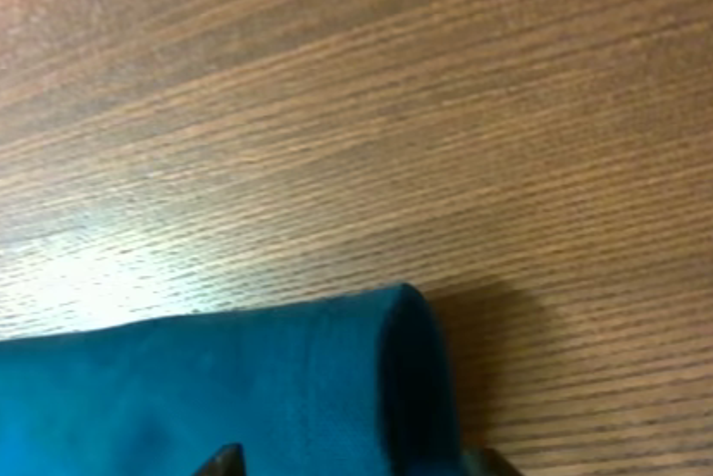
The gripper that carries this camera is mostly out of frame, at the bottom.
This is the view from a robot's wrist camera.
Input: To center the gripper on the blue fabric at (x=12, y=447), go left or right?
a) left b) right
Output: a
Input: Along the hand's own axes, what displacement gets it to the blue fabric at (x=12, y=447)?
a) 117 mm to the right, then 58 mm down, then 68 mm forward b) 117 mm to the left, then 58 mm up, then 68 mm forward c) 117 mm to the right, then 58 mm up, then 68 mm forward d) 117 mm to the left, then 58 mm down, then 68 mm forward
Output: d
